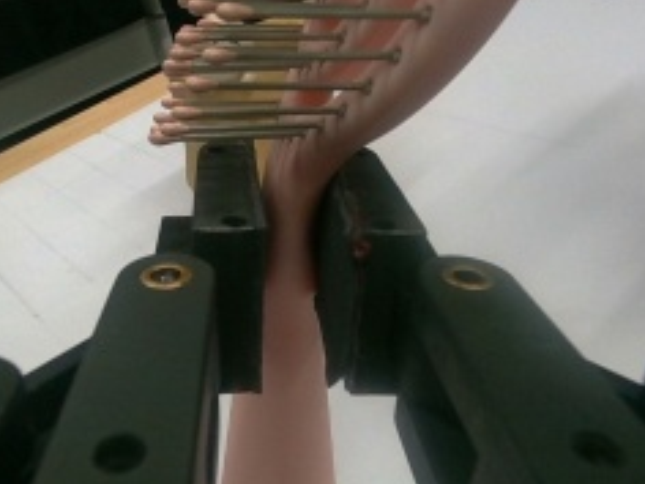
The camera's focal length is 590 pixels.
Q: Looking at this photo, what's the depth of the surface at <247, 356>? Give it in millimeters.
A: The depth is 87 millimeters.
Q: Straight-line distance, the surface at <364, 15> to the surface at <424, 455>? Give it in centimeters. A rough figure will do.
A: It comes to 6 centimeters.
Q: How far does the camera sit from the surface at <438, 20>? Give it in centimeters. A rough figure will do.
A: Somewhere near 8 centimeters.
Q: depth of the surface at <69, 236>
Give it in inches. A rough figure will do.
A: That's 12 inches.
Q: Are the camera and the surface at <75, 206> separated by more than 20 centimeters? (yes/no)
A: yes
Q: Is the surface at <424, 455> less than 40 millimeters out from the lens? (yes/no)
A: no
